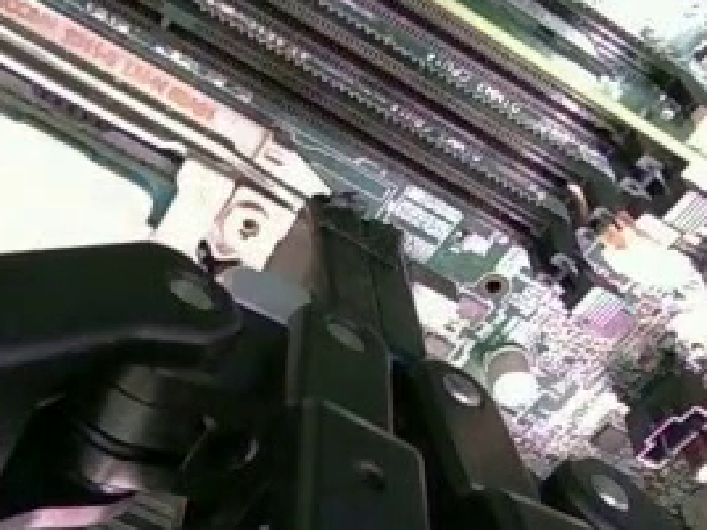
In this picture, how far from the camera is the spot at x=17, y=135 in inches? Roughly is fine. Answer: Estimated at 6 inches.
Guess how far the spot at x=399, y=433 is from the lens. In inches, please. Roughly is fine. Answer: It's 5 inches away.
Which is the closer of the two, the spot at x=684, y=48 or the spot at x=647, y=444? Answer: Closer: the spot at x=684, y=48
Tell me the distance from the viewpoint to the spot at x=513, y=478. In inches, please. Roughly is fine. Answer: Depth: 5 inches.
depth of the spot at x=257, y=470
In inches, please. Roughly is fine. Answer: 4 inches from the camera.
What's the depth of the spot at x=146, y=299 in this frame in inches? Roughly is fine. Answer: I'd estimate 4 inches.
